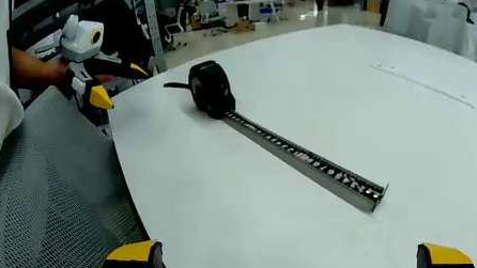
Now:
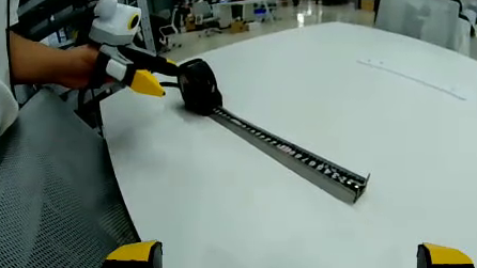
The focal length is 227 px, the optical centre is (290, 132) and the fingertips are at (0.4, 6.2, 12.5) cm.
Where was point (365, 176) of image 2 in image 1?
[383, 186]
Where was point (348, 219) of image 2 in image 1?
[363, 227]
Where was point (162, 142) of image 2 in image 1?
[172, 144]
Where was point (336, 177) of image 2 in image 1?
[355, 186]
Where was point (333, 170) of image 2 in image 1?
[351, 179]
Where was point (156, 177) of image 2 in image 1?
[165, 178]
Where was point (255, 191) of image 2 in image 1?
[266, 196]
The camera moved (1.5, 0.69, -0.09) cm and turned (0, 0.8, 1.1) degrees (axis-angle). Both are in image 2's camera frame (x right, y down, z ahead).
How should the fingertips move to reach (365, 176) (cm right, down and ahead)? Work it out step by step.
Same point in image 1: (383, 186)
Lens distortion: too large to triangulate
Estimated depth ~ 22.9 cm
Right of the camera ~ 7.9 cm
Down from the camera ~ 4.7 cm
Offset = (right, down, depth) - fingertips = (7.9, 4.7, 22.9) - (0.4, 6.2, 12.5) = (7.5, -1.5, 10.4) cm
Between the fingers? no
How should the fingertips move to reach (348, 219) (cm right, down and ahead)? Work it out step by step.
Same point in image 1: (363, 227)
Lens distortion: too large to triangulate
Estimated depth ~ 19.1 cm
Right of the camera ~ 5.2 cm
Down from the camera ~ 7.9 cm
Offset = (right, down, depth) - fingertips = (5.2, 7.9, 19.1) - (0.4, 6.2, 12.5) = (4.8, 1.7, 6.6) cm
Between the fingers? no
